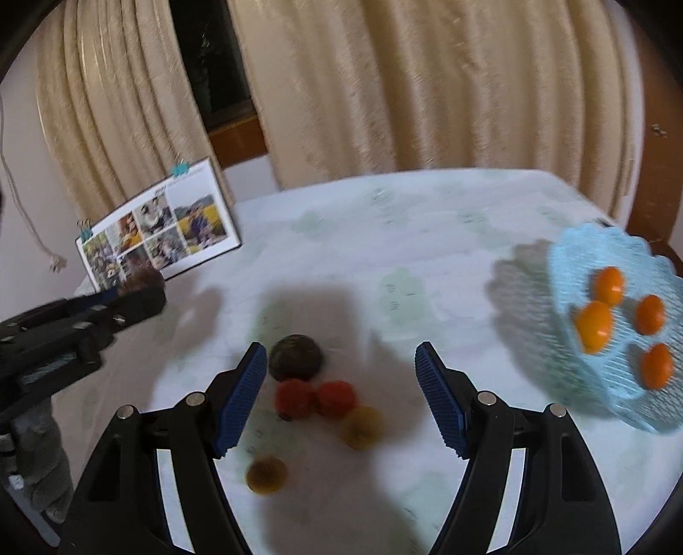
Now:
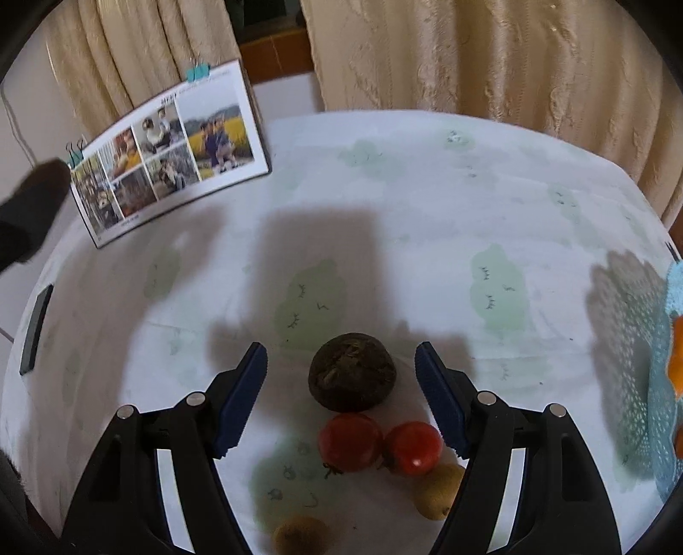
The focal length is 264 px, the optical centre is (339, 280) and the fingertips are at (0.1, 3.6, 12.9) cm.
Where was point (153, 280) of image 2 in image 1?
[160, 329]
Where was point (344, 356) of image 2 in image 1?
[285, 344]
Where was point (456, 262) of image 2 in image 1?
[369, 285]
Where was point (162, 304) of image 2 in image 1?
[168, 344]
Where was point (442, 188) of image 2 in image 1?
[364, 237]
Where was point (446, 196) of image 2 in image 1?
[366, 241]
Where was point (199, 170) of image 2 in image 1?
[188, 246]
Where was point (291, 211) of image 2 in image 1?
[257, 271]
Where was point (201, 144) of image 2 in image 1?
[187, 226]
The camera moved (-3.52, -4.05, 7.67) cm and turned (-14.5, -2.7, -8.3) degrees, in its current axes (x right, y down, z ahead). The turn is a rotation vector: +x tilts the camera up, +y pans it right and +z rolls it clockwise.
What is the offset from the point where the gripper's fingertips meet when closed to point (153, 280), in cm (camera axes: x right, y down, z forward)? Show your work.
In image 1: (160, 329)
Lens distortion: too large to triangulate
Depth by eye ≈ 20.0 cm
Right of the camera ≈ -17.2 cm
Down from the camera ≈ 0.0 cm
From the fingertips = (right, down, depth) - fingertips = (-17.2, 0.0, 20.0) - (0.1, 3.6, 12.9) = (-17.3, -3.6, 7.1) cm
Between the fingers? no
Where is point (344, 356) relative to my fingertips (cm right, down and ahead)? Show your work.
In image 1: (285, 344)
Lens distortion: small
With the camera's turn undone = (285, 344) rotated by (14.5, 2.7, 8.3) degrees = (295, 269)
Shift in y = 269 - 356 = -87 px
Pixels from centre = 269 - 280 = -11 px
Depth = (focal length * move down - pixels from centre * move ahead) / shift = (264 * (-4.05) - (-11) * 7.67) / (-87) = (-1069.2 - (-84.37)) / (-87) = -984.83 / (-87) = 11.3 cm
Right of the camera ≈ 0.3 cm
Down from the camera ≈ 3.4 cm
From the fingertips = (right, down, depth) - fingertips = (0.3, 3.4, 11.3) - (0.1, 3.6, 12.9) = (0.2, -0.2, -1.6) cm
Between the fingers? yes
